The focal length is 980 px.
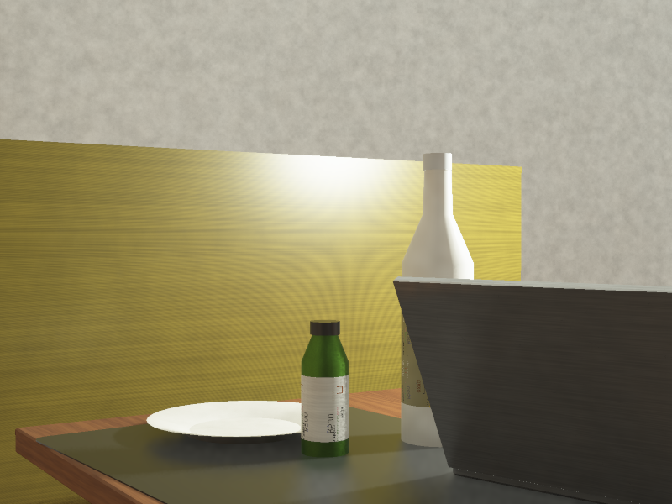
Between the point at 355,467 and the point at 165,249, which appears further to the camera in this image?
the point at 165,249

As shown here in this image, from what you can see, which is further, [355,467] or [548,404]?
[355,467]

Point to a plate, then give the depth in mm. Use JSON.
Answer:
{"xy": [233, 421], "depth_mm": 1117}

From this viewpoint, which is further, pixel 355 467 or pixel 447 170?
pixel 447 170

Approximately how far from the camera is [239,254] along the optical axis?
4.649 ft

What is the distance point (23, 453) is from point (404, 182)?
29.52 inches

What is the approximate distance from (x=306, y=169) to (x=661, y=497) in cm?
84.4

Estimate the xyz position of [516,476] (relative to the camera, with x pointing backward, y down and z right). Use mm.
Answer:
(-836, 191, 153)

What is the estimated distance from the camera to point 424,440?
100.4 cm

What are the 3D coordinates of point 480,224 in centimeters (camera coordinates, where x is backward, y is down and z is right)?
(-166.4, -4.6, 24.4)

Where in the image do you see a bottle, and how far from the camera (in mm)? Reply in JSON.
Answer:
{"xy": [324, 392], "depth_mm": 952}

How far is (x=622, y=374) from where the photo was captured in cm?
71.8

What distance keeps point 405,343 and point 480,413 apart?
0.20 meters

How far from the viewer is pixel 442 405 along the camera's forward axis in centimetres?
85.2

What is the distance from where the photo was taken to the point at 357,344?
5.023 feet

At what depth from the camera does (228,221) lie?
140.7 cm

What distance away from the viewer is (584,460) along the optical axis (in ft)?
2.56

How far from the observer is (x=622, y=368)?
715mm

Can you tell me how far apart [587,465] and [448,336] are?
15.0 centimetres
